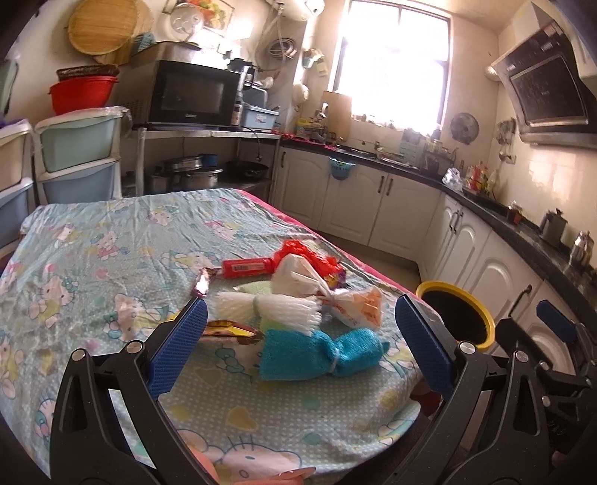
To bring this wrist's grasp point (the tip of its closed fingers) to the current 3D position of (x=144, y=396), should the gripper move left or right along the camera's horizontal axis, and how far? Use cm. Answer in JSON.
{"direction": "left", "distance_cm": 4.2}

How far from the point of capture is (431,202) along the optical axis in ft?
4.71

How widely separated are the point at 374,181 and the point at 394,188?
151mm

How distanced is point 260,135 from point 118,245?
1.20 metres

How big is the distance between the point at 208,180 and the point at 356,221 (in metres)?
1.10

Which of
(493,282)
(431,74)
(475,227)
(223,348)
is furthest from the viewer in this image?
(431,74)

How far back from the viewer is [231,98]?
2.766 feet

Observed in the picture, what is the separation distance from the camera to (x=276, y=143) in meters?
1.64

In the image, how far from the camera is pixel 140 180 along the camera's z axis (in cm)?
67.8

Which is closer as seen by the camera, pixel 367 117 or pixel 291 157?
pixel 291 157

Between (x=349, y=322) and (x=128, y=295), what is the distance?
335 mm

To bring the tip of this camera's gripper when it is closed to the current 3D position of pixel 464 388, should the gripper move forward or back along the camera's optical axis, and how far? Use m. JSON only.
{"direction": "back", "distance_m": 0.088}

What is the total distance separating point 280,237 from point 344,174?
1.14 m

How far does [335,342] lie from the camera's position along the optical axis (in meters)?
0.26

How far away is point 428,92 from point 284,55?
1393 mm

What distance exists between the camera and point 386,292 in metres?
0.42

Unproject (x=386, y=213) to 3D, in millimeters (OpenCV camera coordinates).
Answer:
(641, -172, 1592)

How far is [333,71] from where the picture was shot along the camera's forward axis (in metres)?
1.81

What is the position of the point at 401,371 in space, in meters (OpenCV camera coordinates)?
(0.139, 0.182, 0.250)

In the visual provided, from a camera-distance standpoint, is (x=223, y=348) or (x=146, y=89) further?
(x=146, y=89)

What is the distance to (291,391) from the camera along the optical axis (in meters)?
0.21

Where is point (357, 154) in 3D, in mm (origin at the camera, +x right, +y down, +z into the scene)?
(454, -637, 1650)

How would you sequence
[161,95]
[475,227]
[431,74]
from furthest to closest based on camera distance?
1. [431,74]
2. [475,227]
3. [161,95]

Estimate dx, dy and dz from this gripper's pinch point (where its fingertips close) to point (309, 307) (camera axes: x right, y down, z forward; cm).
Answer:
(1.2, 4.1, 10.7)

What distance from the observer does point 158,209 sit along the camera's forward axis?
55.3 centimetres

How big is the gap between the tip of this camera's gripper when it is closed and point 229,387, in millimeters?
164
